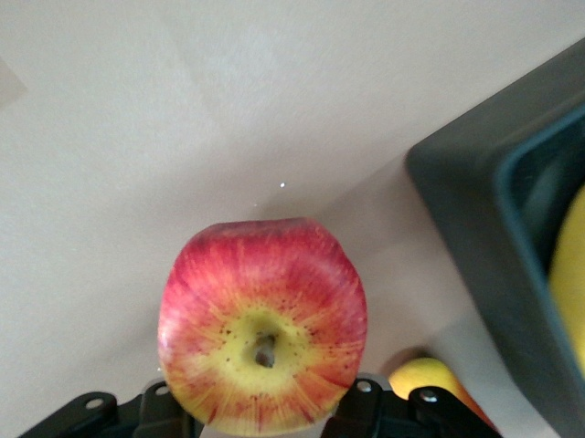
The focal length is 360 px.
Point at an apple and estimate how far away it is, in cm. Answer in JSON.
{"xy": [262, 319], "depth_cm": 9.9}
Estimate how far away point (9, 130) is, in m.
0.187
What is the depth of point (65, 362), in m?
0.221
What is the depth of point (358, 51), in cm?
20.0
